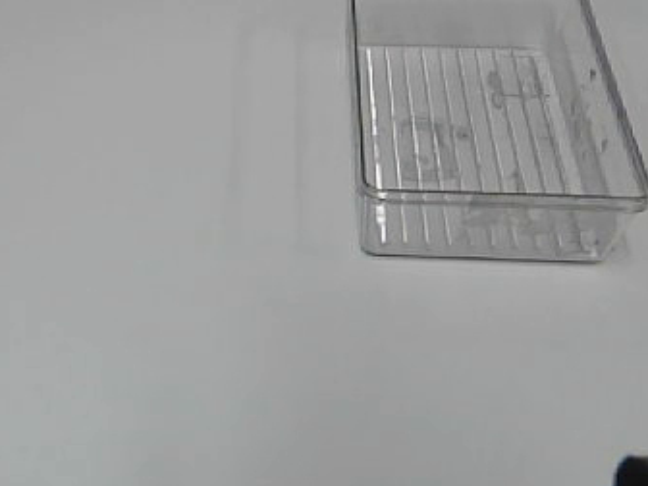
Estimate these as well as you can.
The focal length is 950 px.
- What's the as-the-crow-flies distance from the spot at pixel (x=110, y=172) to the spot at pixel (x=583, y=328)? In inches, please. Tell me briefly.
- Approximately 9.9 inches.
- The spot at pixel (x=284, y=112) vs the spot at pixel (x=176, y=338), which is nearer the lens? Answer in a sentence.
- I'd say the spot at pixel (x=176, y=338).
- What is the Euclidean distance between the spot at pixel (x=284, y=112) and the spot at pixel (x=299, y=178)? In inches, please. Tell me briefly.
- Roughly 2.1 inches in a straight line.
- Give me the range from the camera to the spot at pixel (x=299, y=178). In inches, please. Answer in a sentence.
- The spot at pixel (x=299, y=178) sits about 20.3 inches away.
- Identify the one closer to the camera: the spot at pixel (x=583, y=328) or the spot at pixel (x=49, y=83). Answer in a sentence.
- That's the spot at pixel (x=583, y=328).
- What's the camera's distance to the spot at pixel (x=440, y=473)? In inches, please. Answer in a sentence.
- The spot at pixel (x=440, y=473) sits about 15.8 inches away.
